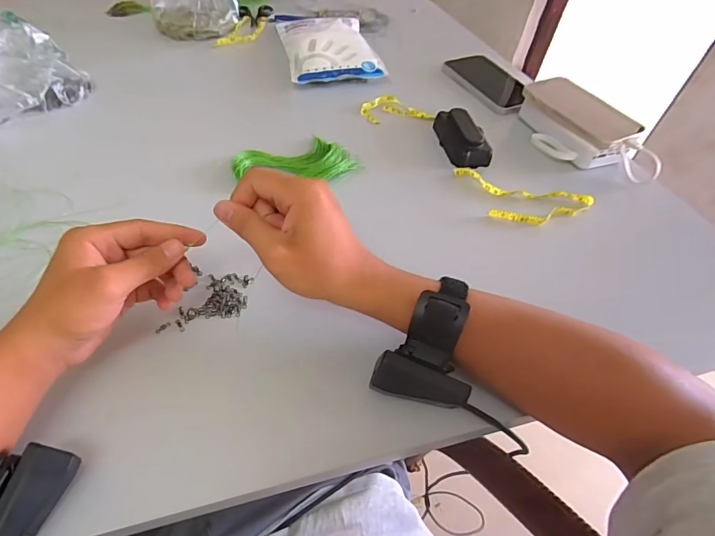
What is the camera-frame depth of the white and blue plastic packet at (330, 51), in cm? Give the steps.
Edge pixels: (290, 73), (384, 65)
Actual size across the line of sight ~ 15.5 cm
Size in pixels = sqrt((384 - 290)**2 + (73 - 65)**2) = 94 px
Focal length ~ 420 px
Depth = focal length * actual size / size in pixels = 420 * 15.5 / 94 = 69.3 cm
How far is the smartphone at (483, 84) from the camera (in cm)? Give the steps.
Edge pixels: (448, 60), (518, 110)
Actual size across the line of sight ~ 12.8 cm
Size in pixels = sqrt((518 - 448)**2 + (110 - 60)**2) = 86 px
Depth = focal length * actual size / size in pixels = 420 * 12.8 / 86 = 62.5 cm
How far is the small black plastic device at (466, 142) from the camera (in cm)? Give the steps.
Edge pixels: (444, 111), (475, 169)
Actual size across the line of sight ~ 8.4 cm
Size in pixels = sqrt((475 - 444)**2 + (169 - 111)**2) = 66 px
Depth = focal length * actual size / size in pixels = 420 * 8.4 / 66 = 53.5 cm
